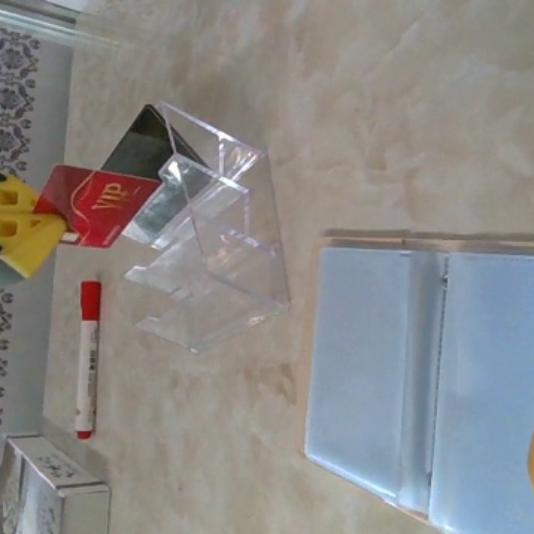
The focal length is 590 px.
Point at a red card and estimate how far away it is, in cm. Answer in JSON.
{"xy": [99, 202], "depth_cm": 31.8}
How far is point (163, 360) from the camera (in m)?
0.428
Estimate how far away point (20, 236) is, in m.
0.305
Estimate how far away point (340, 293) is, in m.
0.260
